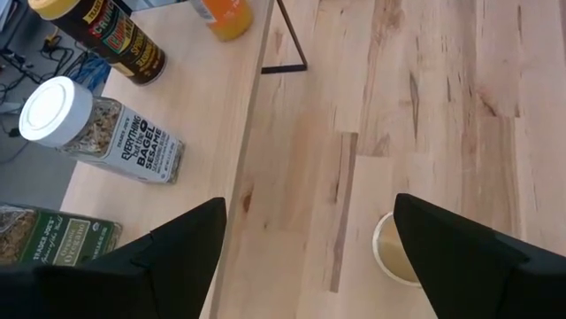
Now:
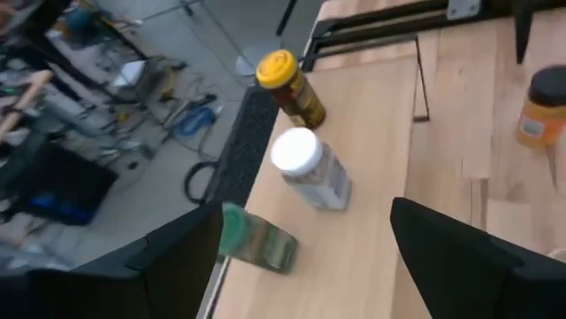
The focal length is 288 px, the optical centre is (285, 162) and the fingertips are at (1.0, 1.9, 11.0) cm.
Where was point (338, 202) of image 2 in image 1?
[156, 174]
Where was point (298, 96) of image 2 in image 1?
[104, 33]
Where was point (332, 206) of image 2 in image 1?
[151, 179]
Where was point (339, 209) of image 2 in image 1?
[162, 182]
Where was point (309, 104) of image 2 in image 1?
[130, 46]
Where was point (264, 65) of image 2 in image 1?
out of view
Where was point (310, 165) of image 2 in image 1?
[70, 129]
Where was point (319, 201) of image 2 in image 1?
[132, 174]
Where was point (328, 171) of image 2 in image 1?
[116, 136]
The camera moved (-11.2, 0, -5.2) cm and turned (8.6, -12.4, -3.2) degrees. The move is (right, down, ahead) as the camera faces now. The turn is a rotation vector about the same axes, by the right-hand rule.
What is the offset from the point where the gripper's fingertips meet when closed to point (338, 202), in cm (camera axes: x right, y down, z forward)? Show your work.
Same point in image 1: (156, 174)
Lens distortion: small
With the camera's turn undone = (156, 174) rotated by (-8.6, 12.4, 3.2) degrees = (222, 210)
Shift in x = 222 − 338 = -116 px
Pixels from centre = 222 − 285 = -63 px
Depth = (focal length × move right − pixels from centre × move ahead) ÷ shift = (288 × (-11.2) − (-63) × (-5.2)) ÷ (-116) = (-3225.6 − 327.6) ÷ (-116) = -3553.2 ÷ (-116) = 30.6 cm
Right of the camera = (x − centre x) × depth ÷ focal length = (338 − 285) × 30.6 ÷ 288 = 5.6 cm
Down from the camera = (y − centre y) × depth ÷ focal length = (202 − 162) × 30.6 ÷ 288 = 4.2 cm
From the fingertips = (right, down, depth) − fingertips = (5.6, 4.2, 30.6) − (1.0, 1.9, 11.0) = (4.6, 2.3, 19.6) cm
Is that point where the fingertips would close? no
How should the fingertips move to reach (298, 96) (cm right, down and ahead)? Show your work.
Same point in image 1: (104, 33)
Lens distortion: small
With the camera's turn undone = (104, 33) rotated by (-8.6, 12.4, 3.2) degrees = (193, 85)
Shift in x = 193 − 298 = -105 px
Pixels from centre = 193 − 285 = -92 px
Depth = (focal length × move right − pixels from centre × move ahead) ÷ shift = (288 × (-11.2) − (-92) × (-5.2)) ÷ (-105) = (-3225.6 − 478.4) ÷ (-105) = -3704 ÷ (-105) = 35.3 cm
Right of the camera = (x − centre x) × depth ÷ focal length = (298 − 285) × 35.3 ÷ 288 = 1.6 cm
Down from the camera = (y − centre y) × depth ÷ focal length = (96 − 162) × 35.3 ÷ 288 = -8.1 cm
From the fingertips = (right, down, depth) − fingertips = (1.6, -8.1, 35.3) − (1.0, 1.9, 11.0) = (0.6, -10.0, 24.3) cm
Is that point where the fingertips would close? no
